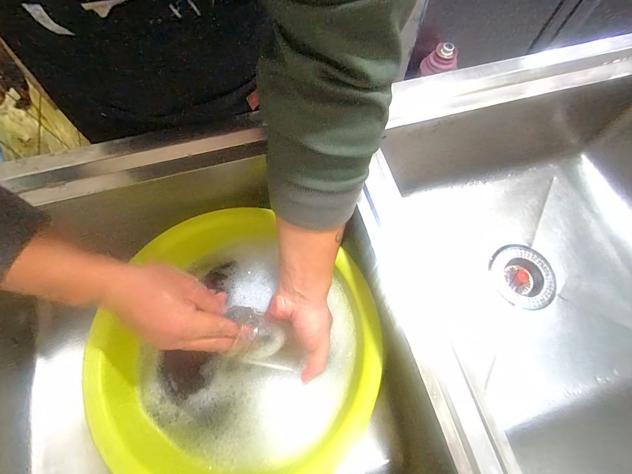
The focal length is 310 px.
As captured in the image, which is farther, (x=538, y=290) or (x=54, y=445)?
(x=538, y=290)

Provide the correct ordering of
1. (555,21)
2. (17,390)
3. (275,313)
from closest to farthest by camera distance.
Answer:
(275,313)
(17,390)
(555,21)

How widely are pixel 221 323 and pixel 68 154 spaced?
0.275m

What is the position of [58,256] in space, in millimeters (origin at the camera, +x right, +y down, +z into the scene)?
(-233, 18, 283)

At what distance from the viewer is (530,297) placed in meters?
0.535

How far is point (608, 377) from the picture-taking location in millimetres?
474

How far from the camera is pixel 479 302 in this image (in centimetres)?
55.5

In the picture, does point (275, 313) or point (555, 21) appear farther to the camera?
point (555, 21)

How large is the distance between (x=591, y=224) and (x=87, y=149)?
0.830m

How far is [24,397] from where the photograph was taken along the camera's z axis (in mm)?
443

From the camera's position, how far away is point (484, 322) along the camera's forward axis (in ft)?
1.771

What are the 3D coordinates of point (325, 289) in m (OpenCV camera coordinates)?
(0.011, 0.063, 0.374)

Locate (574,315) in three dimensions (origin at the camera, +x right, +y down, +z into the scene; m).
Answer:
(0.433, 0.131, 0.525)

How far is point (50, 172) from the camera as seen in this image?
1.195 ft

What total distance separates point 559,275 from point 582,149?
28.1 centimetres

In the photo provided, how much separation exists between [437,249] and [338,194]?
37.2 cm

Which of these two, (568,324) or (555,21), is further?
(555,21)

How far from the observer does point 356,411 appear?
376 millimetres

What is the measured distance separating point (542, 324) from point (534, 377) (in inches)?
3.52

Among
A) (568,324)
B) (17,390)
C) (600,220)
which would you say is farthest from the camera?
(600,220)

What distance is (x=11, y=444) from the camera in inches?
16.23

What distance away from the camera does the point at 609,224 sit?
58.5cm

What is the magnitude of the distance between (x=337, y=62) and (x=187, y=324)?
277mm
